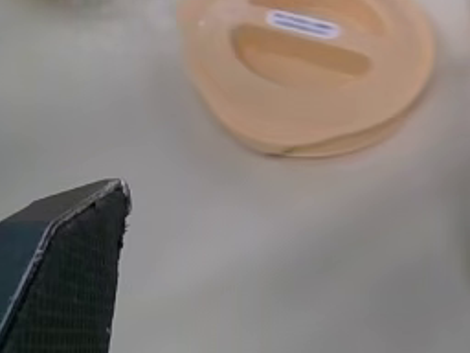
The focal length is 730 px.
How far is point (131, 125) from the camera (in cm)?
36.4
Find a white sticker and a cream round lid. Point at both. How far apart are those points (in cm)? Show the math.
White sticker: pixel (283, 19), depth ≈ 37.8 cm
Cream round lid: pixel (307, 54), depth ≈ 37.2 cm
Difference across the image ≈ 2.2 cm
Depth difference = 37.8 − 37.2 = 0.6 cm
Total distance = √(difference across the image² + depth difference²) = √(2.2² + 0.6²) = 2.3 cm
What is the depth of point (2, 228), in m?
0.077
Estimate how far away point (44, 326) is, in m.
0.070
